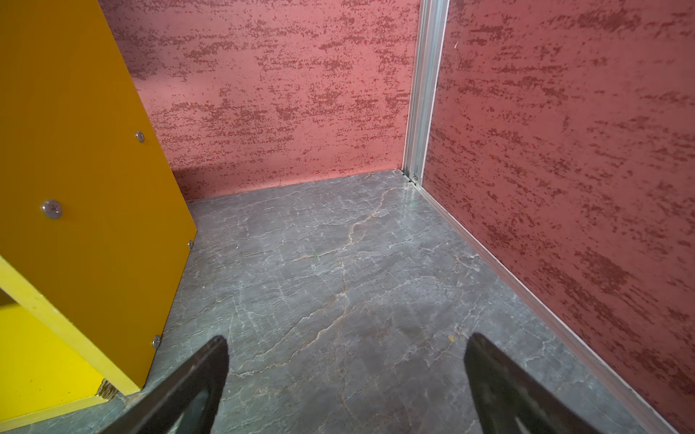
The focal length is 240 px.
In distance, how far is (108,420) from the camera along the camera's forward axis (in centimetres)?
18.0

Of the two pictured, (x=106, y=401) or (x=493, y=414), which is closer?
(x=493, y=414)

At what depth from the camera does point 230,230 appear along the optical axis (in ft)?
1.15

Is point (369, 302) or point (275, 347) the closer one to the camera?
point (275, 347)

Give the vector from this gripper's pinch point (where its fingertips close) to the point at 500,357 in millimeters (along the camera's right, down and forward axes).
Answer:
(50, -7, -17)

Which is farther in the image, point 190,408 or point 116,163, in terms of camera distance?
point 116,163

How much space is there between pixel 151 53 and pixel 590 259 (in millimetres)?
570

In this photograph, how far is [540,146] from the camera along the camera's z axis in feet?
0.89

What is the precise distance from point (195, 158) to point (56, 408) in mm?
325

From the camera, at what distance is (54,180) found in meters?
0.15

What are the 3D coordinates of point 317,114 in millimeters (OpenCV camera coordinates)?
(-44, -161, 429)

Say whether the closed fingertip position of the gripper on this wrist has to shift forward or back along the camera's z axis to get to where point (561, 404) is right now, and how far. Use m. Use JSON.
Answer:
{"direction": "back", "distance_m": 0.033}

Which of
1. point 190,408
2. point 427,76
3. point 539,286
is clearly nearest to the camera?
point 190,408

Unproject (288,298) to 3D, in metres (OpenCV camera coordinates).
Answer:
(-0.056, 0.085, 0.258)

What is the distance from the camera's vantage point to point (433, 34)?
39.0cm

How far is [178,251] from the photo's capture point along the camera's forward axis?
28.7cm

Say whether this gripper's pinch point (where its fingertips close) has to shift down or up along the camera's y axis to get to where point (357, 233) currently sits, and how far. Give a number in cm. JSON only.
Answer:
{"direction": "up", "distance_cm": 2.4}

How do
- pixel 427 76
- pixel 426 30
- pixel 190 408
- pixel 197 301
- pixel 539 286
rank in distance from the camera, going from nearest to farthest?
pixel 190 408 → pixel 197 301 → pixel 539 286 → pixel 426 30 → pixel 427 76

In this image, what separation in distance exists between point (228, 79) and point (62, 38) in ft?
0.71

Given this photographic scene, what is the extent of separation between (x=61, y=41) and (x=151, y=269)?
0.17 meters

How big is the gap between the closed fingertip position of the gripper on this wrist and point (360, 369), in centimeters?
12.8

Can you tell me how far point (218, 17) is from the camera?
33.1cm

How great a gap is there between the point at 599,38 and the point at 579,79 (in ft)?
0.10

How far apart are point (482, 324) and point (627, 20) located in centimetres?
26.0

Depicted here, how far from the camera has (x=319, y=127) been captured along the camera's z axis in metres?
0.44

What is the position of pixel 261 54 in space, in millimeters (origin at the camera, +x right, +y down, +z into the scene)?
(-121, -221, 365)

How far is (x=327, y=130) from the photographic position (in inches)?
17.65
